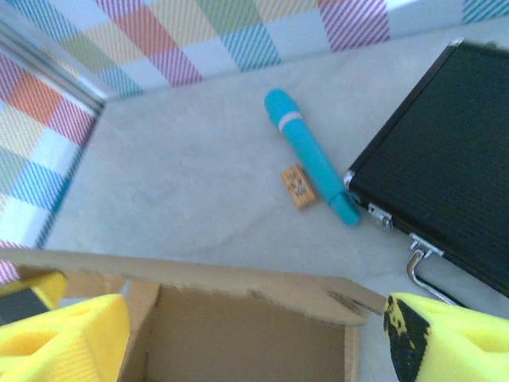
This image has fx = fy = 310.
Question: Using the usual image convention with the origin at the top-left corner, which has a greater row index: the blue pen at (281, 107) or the small wooden block at (299, 189)?
(1) the blue pen (2) the small wooden block
Answer: 2

Question: Suppose someone pokes the black rectangular case at (430, 175) so it slides left in the picture; does it go away from the centre or toward the centre of the frame?
(1) toward the centre (2) away from the centre
Answer: 1

